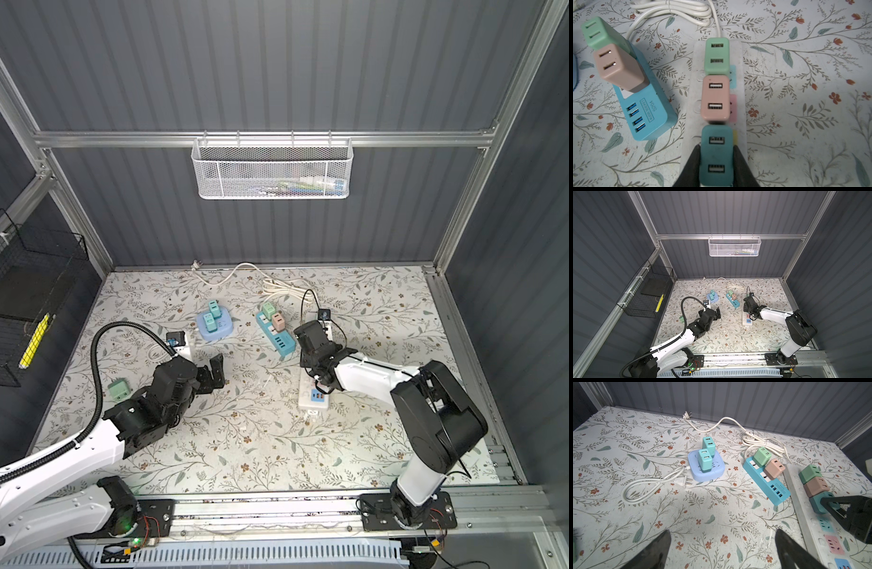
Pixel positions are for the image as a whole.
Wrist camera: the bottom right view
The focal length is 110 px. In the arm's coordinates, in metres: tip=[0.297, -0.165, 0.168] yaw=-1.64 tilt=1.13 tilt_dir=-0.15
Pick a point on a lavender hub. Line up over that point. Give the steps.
Lavender hub: at (699, 475)
Where the gripper would land: (707, 551)
Offset right in the picture ≈ -0.038 m
Offset up in the picture ≈ 0.154 m
Picture right, in the arm's axes = (cos(yaw), sin(yaw)) = (cos(-1.64), sin(-1.64)) = (-0.069, -0.998)
Picture up, in the arm's axes = (-sin(yaw), cos(yaw)) = (0.998, -0.069)
Move = offset right × picture right + offset up × picture up = -0.038 × (-0.069, -0.998) + 0.154 × (0.998, -0.069) = (0.156, 0.027) m
Target = tip + move = (0.297, -0.165) + (0.156, 0.027) = (0.453, -0.138) m
Length of the move = √(0.156² + 0.027²) = 0.158 m
Lined up before moving (within 0.02 m)? 0.158 ≥ 0.02, so no
